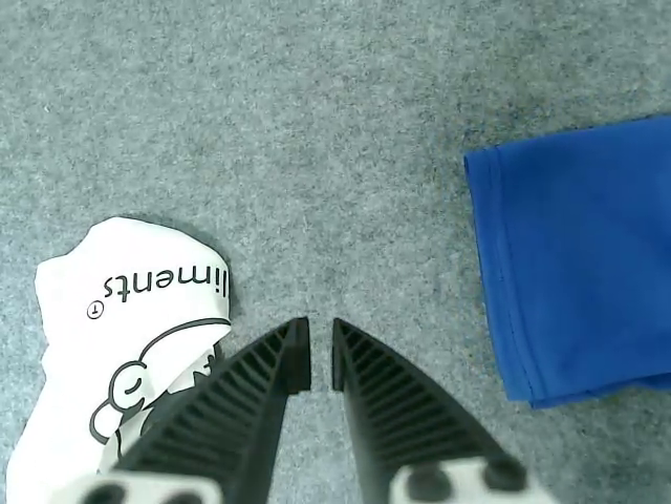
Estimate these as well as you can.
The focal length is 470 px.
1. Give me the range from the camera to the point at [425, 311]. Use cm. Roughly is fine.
29 centimeters from the camera.
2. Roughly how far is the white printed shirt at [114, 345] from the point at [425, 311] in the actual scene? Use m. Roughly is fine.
Approximately 0.18 meters.
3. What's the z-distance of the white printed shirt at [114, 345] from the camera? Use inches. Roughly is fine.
That's 11 inches.
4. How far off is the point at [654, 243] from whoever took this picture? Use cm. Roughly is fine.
Roughly 26 centimeters from the viewpoint.
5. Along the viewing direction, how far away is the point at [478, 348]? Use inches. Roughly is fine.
The point at [478, 348] sits about 11 inches away.
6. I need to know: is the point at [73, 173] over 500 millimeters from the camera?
No
